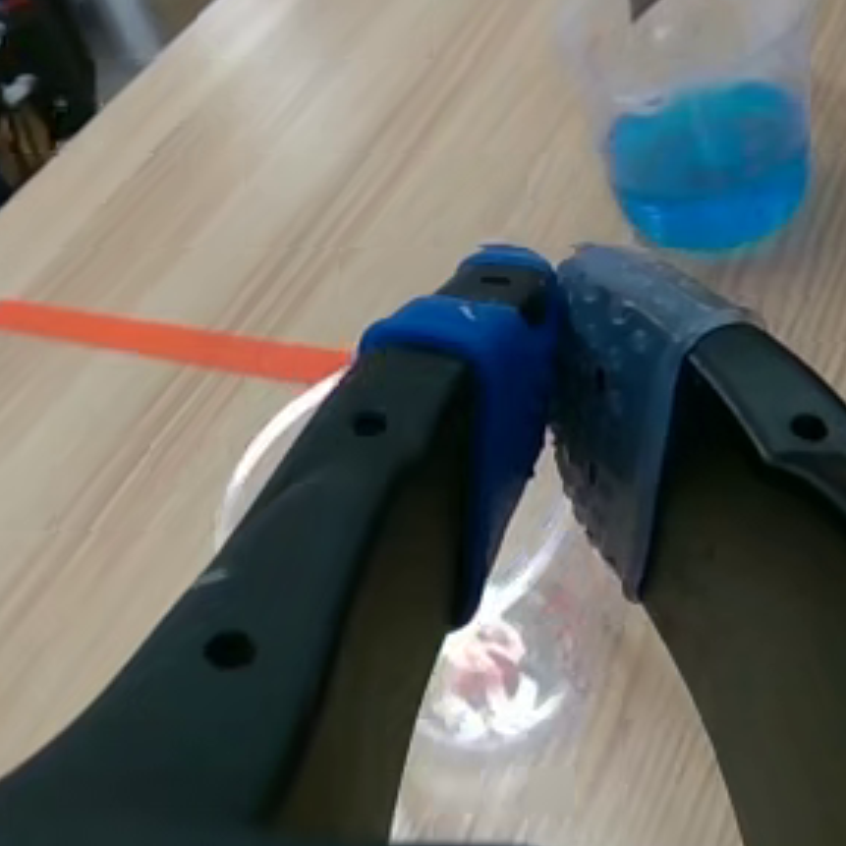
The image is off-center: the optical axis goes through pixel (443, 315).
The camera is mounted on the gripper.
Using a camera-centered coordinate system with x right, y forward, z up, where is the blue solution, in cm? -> (9.5, 40.9, 5.4)
